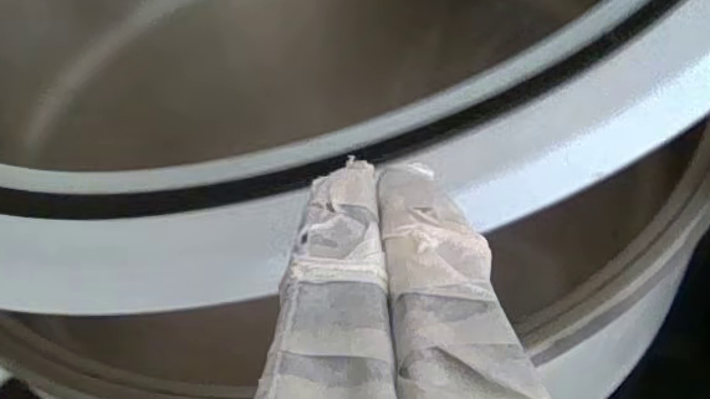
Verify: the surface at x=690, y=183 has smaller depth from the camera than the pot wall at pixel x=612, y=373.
yes
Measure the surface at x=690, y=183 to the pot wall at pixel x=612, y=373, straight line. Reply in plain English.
Straight line: 7.8 centimetres.
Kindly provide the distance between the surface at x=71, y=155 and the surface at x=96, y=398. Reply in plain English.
Approximately 19.8 centimetres.
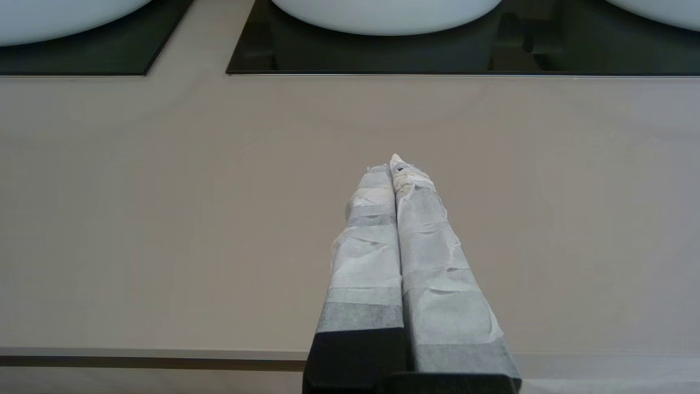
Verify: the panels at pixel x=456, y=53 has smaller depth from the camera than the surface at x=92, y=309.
no
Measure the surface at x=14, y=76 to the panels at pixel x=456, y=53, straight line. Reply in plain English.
Straight line: 44.5 centimetres.
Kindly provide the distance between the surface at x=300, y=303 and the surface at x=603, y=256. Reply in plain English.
Approximately 19.7 centimetres.
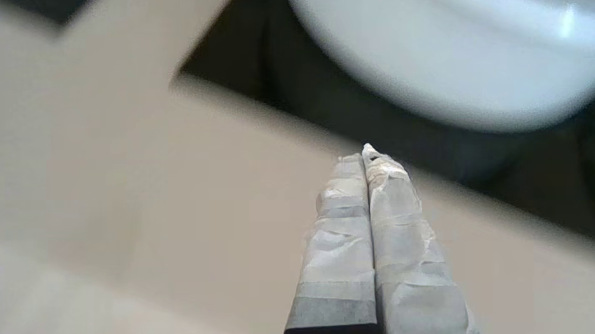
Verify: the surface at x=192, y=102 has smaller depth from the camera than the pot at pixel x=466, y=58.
no
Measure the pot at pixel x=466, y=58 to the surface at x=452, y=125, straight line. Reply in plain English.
Straight line: 6.9 centimetres.
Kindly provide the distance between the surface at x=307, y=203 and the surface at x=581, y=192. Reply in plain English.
Approximately 21.0 centimetres.
